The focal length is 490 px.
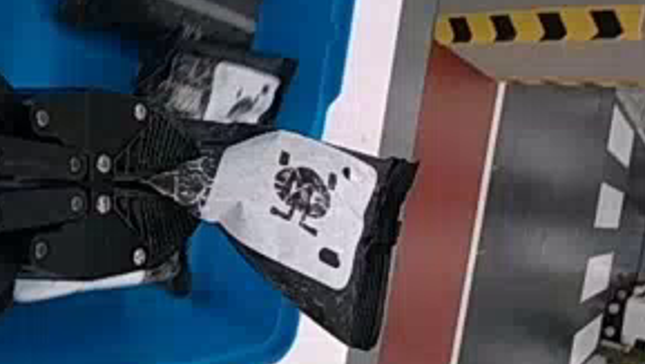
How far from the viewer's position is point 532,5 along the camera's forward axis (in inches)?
71.71

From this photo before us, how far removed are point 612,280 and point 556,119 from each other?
201.33 inches

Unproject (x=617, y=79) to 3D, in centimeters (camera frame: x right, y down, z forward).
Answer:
(140.3, -48.9, 221.3)

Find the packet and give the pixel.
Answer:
[302,208]

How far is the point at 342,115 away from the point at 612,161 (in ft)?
22.32

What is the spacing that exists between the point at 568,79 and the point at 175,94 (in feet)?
8.23

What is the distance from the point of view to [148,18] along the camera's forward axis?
0.30m

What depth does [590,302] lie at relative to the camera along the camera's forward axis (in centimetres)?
643.9

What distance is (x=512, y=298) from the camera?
3.80 meters

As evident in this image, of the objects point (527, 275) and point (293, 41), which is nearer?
point (293, 41)

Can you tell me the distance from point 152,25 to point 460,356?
3.29m

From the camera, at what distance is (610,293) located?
7727 mm

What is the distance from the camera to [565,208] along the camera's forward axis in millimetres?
4636

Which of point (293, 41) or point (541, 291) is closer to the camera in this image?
point (293, 41)

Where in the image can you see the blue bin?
(137,345)

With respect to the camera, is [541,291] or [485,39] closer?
[485,39]

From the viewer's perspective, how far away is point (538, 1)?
1.81m

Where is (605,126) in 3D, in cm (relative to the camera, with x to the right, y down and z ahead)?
(337.1, -66.3, 554.0)

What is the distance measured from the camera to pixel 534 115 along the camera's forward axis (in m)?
3.53
